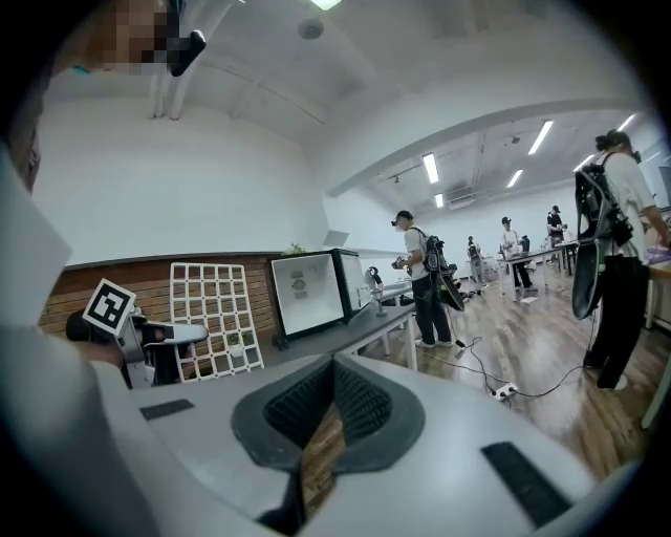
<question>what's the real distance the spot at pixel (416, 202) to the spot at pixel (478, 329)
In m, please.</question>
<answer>Roughly 4.398 m.</answer>
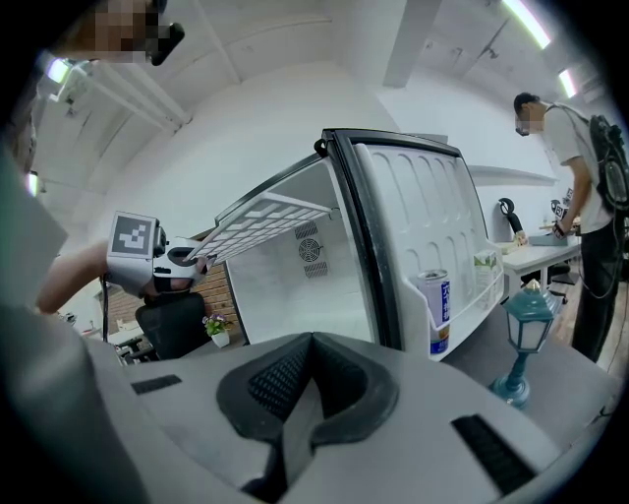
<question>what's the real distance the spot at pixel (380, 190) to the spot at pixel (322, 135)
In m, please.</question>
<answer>Roughly 0.138 m.</answer>
